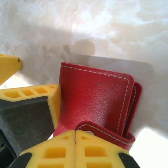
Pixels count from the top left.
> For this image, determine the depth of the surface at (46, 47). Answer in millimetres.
It's 160 millimetres away.
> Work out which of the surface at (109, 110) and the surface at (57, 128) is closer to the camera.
The closer one is the surface at (109, 110).
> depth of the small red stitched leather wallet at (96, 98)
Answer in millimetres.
Roughly 105 millimetres.
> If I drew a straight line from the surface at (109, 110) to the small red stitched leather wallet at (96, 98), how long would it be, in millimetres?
I'd say 14 millimetres.
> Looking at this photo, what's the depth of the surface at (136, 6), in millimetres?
Around 100 millimetres.
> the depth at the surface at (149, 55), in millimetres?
It's roughly 99 millimetres from the lens.
